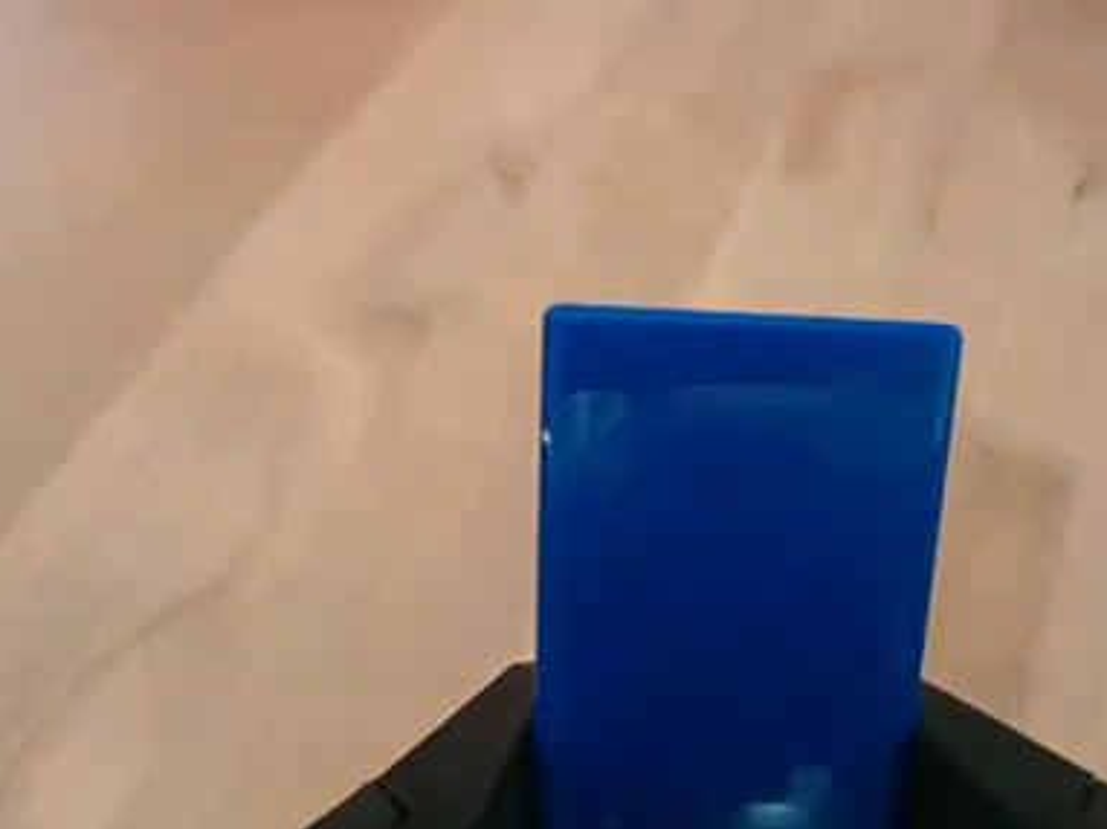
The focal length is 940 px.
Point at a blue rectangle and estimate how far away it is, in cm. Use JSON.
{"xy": [746, 430], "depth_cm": 8.0}
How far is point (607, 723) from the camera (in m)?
0.084
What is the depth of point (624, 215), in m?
0.217
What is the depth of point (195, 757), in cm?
15.4
